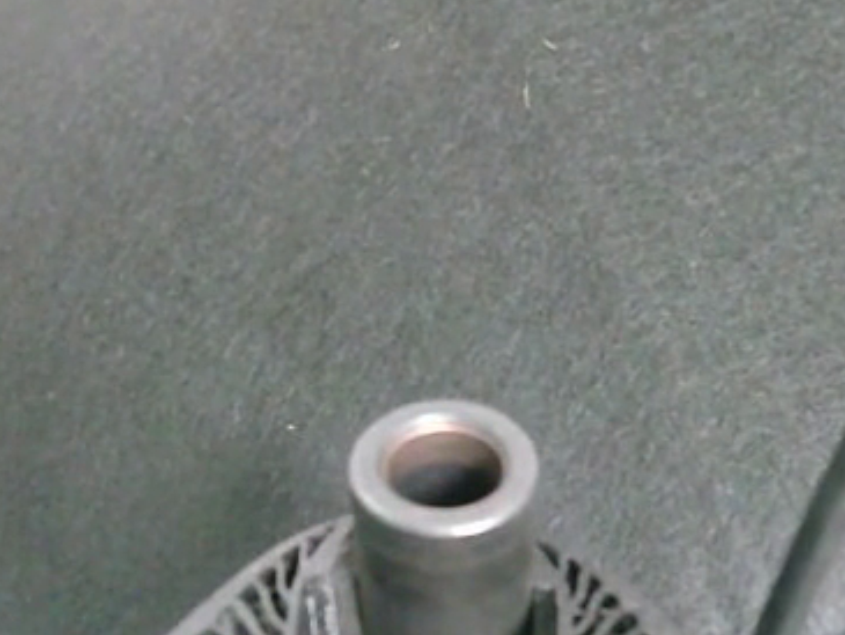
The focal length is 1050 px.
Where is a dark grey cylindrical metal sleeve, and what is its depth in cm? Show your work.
Location: (445, 466)
Opposite edges: (357, 570), (531, 570)
Apparent span = 531 - 357 = 174 px
True span ≈ 1.8 cm
Depth = focal length * true span / apparent span = 1050 * 1.8 / 174 = 10.9 cm
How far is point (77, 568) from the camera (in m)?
0.187
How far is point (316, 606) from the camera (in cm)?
11.3
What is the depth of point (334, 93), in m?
0.208
